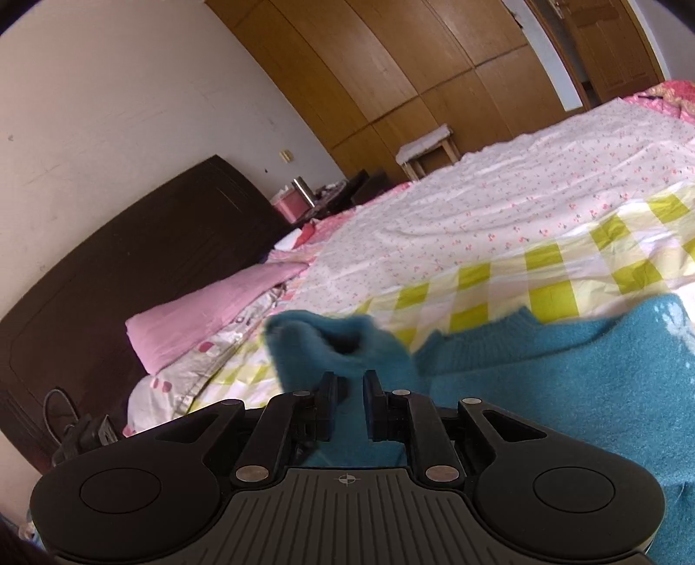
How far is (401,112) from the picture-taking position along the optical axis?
188.3cm

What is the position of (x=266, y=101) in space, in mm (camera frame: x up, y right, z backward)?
(1409, -577, -1932)

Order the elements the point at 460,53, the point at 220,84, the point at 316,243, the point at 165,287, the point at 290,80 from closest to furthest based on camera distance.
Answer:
the point at 165,287 → the point at 316,243 → the point at 460,53 → the point at 220,84 → the point at 290,80

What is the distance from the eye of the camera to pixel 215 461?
2.52 inches

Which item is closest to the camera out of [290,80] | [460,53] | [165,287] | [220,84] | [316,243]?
[165,287]

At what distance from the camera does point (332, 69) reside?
71.60 inches

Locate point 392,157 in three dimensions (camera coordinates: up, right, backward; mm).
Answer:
(1014, 311, -2136)

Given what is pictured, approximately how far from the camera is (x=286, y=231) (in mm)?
1612

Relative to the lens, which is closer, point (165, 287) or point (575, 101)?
point (165, 287)

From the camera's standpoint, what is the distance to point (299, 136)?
2.111m

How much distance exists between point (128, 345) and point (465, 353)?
1.071 meters

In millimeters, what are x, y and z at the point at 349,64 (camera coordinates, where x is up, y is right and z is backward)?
(1587, 6, -1761)

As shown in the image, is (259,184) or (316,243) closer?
(316,243)

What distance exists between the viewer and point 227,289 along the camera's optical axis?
102.9 cm

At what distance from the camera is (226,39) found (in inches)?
68.47

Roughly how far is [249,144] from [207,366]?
149.0 centimetres

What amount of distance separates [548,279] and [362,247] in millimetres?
615

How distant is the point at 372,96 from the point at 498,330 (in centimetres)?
208.8

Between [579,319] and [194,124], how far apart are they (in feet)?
6.182

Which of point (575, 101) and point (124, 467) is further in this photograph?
point (575, 101)

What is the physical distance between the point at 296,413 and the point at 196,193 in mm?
1491

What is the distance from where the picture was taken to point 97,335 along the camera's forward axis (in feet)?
2.822

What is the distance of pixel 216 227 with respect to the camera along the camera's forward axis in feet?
4.326
